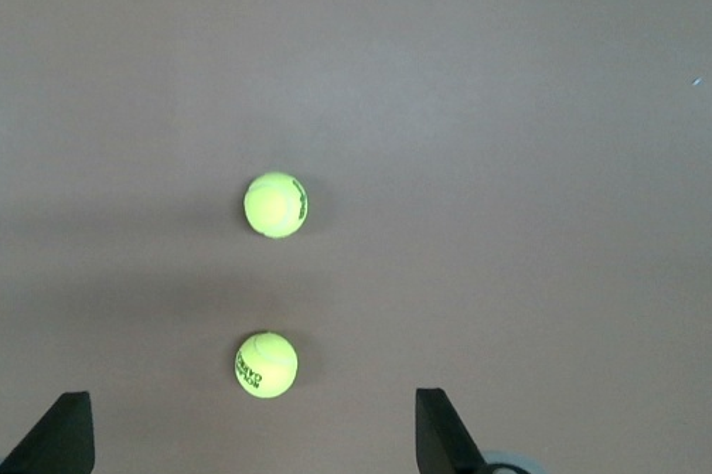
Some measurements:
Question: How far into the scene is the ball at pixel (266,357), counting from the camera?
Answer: 57.5 cm

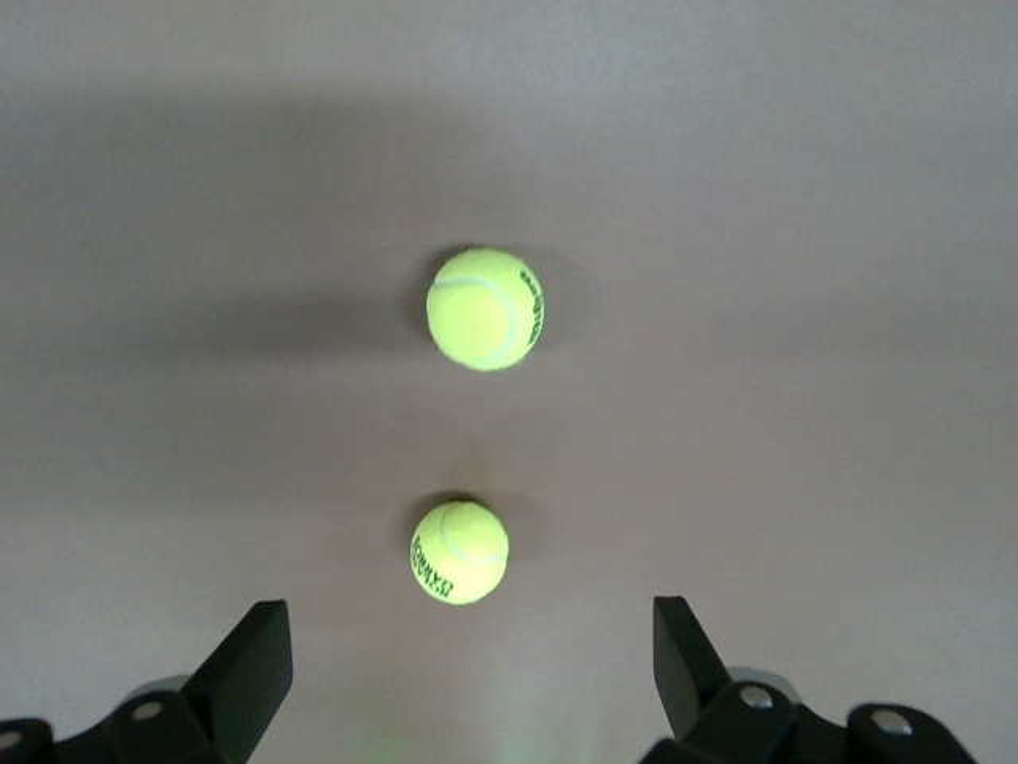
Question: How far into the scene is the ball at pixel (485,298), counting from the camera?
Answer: 32.6 cm

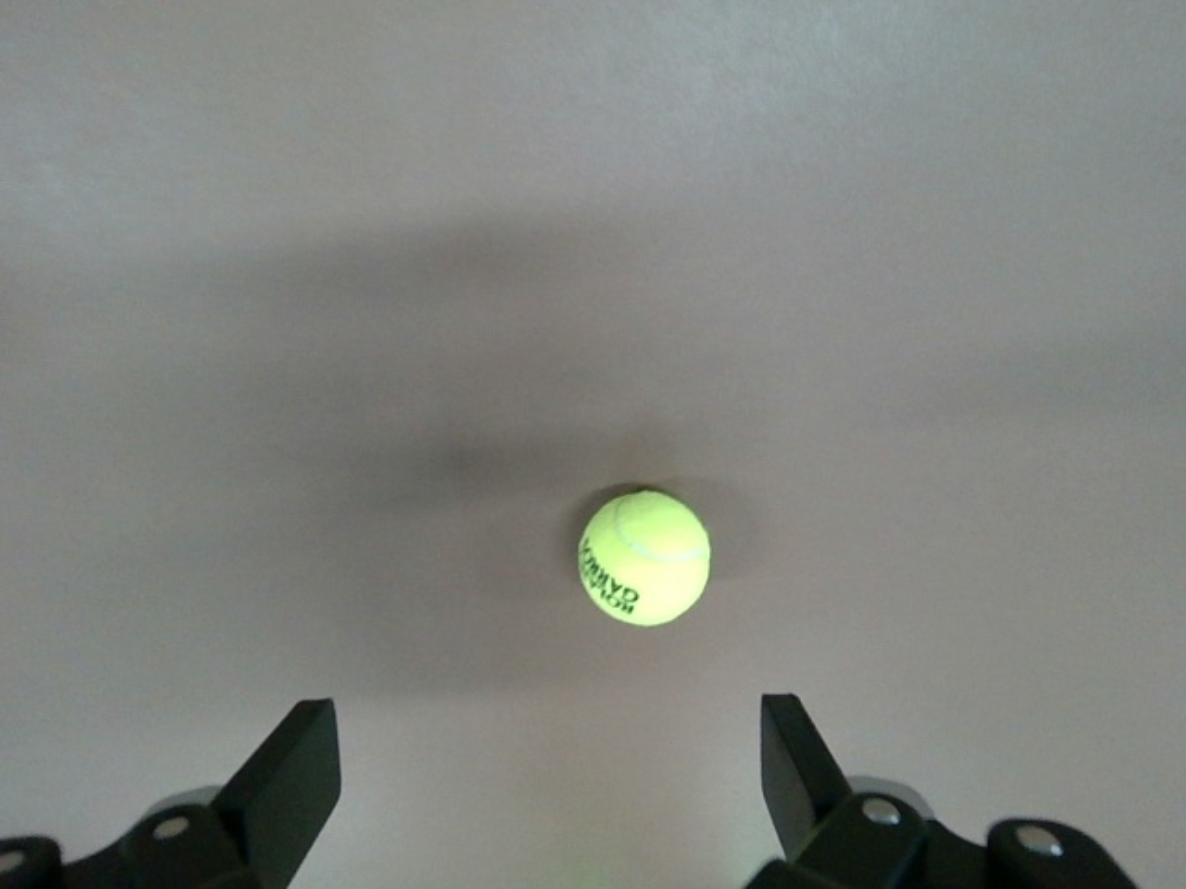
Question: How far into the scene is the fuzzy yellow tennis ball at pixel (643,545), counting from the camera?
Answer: 34.9 cm

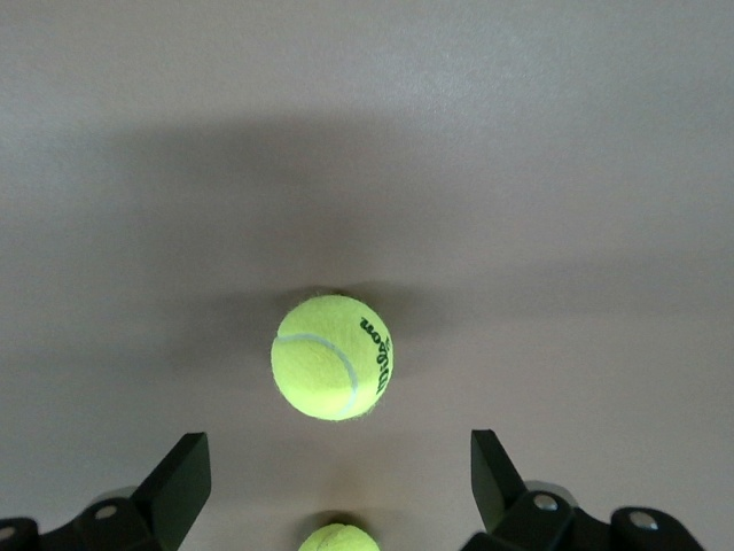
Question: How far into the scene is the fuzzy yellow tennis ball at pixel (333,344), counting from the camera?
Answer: 22.4 cm

